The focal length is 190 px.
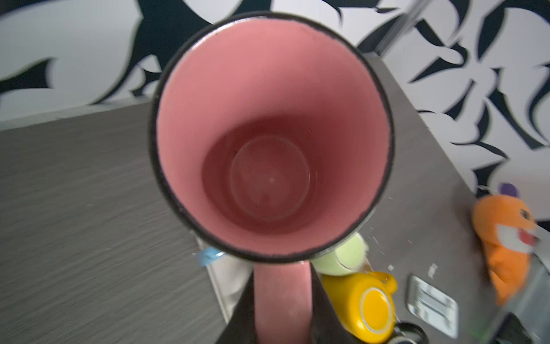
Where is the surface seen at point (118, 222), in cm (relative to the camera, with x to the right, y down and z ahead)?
(-25.6, 8.4, 30.2)

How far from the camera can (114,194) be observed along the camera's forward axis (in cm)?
31.4

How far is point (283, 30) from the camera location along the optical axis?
69 mm

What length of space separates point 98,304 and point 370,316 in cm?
37.4

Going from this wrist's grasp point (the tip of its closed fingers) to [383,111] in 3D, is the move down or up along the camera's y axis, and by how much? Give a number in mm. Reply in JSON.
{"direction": "up", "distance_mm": 67}

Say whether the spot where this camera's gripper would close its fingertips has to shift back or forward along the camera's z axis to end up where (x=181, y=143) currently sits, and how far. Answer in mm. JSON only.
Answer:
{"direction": "back", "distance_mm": 25}

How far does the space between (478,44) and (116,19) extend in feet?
2.64

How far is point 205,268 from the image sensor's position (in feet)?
1.03

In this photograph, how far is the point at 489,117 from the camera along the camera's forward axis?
533 millimetres

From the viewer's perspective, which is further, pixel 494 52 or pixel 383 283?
pixel 494 52

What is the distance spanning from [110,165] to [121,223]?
9.7 cm

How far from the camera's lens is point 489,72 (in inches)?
19.94

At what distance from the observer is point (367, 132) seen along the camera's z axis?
0.235 ft

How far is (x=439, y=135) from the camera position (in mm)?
649

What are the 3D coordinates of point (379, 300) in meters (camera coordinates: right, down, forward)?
(0.142, 0.181, 0.275)

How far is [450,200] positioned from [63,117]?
0.89 metres

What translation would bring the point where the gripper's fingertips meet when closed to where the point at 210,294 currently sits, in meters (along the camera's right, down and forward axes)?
(-0.111, 0.140, 0.208)

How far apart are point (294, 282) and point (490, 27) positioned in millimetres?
761

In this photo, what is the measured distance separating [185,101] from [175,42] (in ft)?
1.23

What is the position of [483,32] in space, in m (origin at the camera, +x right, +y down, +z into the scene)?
(0.523, -0.321, 0.493)

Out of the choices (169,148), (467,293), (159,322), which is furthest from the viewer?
(467,293)

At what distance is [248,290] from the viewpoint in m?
0.07

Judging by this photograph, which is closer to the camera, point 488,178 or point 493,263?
point 493,263

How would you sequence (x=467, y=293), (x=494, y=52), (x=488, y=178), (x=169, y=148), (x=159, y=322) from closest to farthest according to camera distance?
(x=169, y=148) < (x=159, y=322) < (x=467, y=293) < (x=494, y=52) < (x=488, y=178)

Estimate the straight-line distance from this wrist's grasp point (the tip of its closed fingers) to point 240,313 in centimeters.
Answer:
3.8

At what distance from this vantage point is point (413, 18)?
1.976ft
